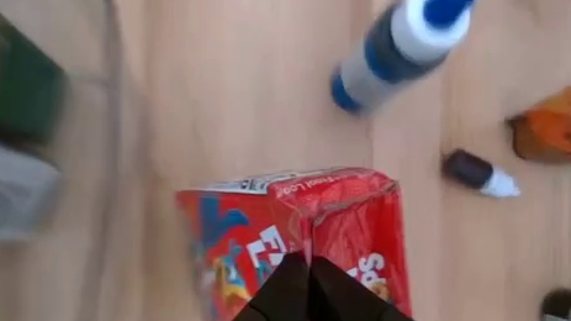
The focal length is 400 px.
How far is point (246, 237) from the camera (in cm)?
12.5
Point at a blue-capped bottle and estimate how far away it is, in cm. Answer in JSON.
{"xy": [422, 26], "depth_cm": 15.6}
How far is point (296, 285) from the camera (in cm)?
8.4
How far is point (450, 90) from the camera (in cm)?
25.9
